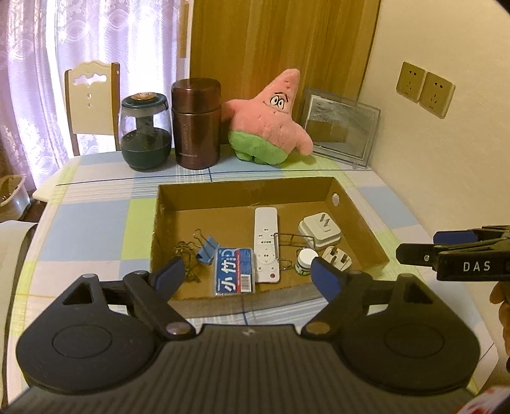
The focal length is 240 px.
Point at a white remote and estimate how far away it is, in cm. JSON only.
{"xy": [266, 244], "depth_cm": 37.4}
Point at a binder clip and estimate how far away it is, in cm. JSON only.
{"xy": [207, 249], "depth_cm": 35.2}
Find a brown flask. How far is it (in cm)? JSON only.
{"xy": [196, 124], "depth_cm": 47.0}
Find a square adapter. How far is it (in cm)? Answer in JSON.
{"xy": [320, 230], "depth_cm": 39.1}
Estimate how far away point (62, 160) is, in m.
1.229
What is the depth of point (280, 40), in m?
0.479
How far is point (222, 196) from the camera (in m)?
0.429
